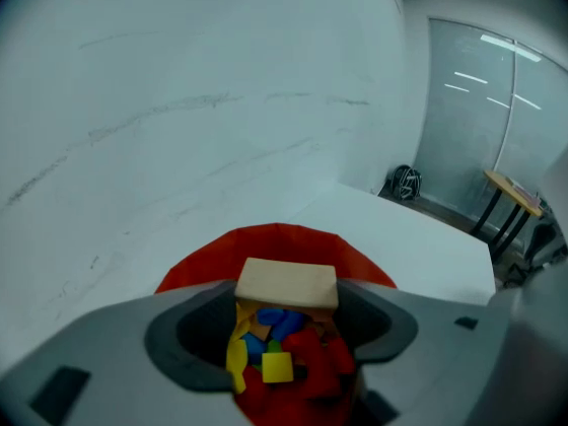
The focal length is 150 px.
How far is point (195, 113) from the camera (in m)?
0.144
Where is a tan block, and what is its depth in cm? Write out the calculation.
Pixel: (285, 281)
Edges: (285, 308), (290, 261)
Size in the image = √((290 - 285)² + (308 - 261)²) = 47 px
Physical size ≈ 2.8 cm
Distance from the camera = focal length · physical size / size in the image = 150 · 2.8 / 47 = 8.9 cm
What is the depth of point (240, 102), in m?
0.179
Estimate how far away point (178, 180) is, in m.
0.164
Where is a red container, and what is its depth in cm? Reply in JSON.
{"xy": [274, 242], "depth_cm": 13.8}
